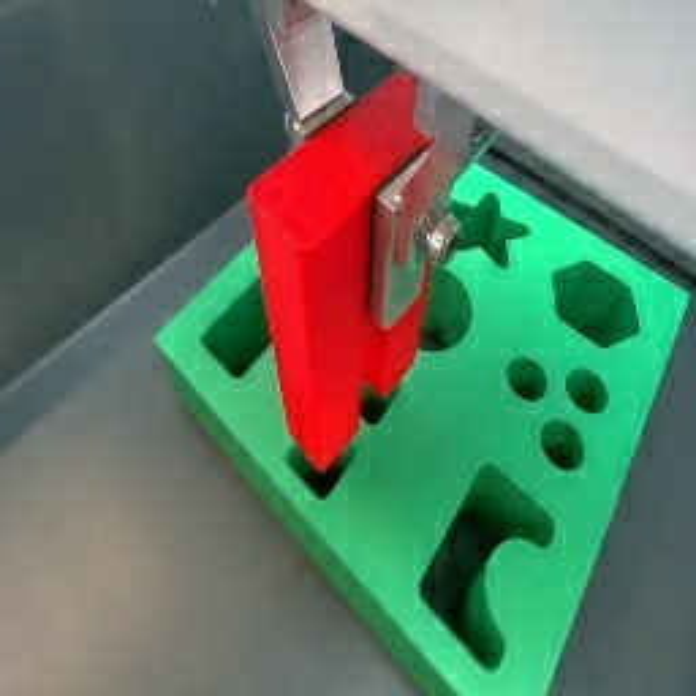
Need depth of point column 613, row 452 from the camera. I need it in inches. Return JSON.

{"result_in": 8.2}

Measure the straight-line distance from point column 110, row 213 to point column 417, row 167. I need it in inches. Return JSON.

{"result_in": 10.2}

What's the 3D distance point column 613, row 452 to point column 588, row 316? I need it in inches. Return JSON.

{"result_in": 4.0}

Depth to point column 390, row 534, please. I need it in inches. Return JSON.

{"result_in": 7.5}

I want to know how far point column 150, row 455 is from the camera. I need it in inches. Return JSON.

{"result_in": 10.3}

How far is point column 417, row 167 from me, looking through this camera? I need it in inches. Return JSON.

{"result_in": 4.6}

